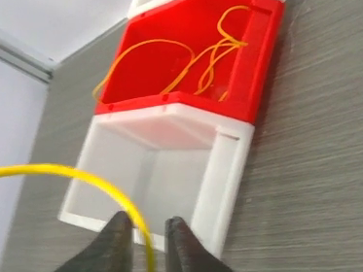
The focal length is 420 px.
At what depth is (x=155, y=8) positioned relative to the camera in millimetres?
457

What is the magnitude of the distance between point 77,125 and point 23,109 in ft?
0.824

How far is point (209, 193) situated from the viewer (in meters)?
0.342

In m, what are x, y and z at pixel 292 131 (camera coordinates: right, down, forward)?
(0.093, -0.003, 0.361)

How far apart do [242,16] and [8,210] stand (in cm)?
56.1

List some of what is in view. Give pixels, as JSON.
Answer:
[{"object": "cable", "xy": [2, 173]}]

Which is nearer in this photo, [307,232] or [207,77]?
[307,232]

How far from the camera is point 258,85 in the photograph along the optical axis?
1.205ft

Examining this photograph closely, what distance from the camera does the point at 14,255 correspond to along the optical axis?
0.654m

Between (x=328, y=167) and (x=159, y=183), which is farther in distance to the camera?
(x=159, y=183)

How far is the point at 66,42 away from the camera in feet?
2.685

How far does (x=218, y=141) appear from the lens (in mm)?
356

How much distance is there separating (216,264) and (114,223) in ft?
0.144

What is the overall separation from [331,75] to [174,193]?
0.607 ft

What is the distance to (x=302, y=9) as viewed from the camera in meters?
0.413

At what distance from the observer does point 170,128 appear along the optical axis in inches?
15.55

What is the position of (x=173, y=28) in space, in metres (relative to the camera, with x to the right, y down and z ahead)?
(-0.009, -0.115, 0.469)

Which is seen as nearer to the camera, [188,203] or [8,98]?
[188,203]
